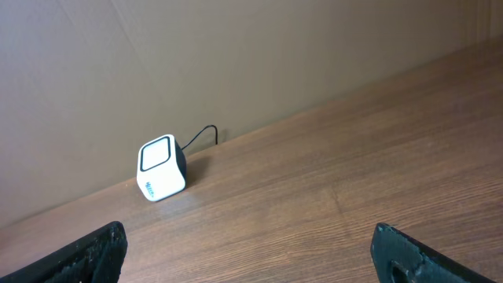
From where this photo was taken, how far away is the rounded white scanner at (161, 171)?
50.1 cm
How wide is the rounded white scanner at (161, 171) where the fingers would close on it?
10.0 cm
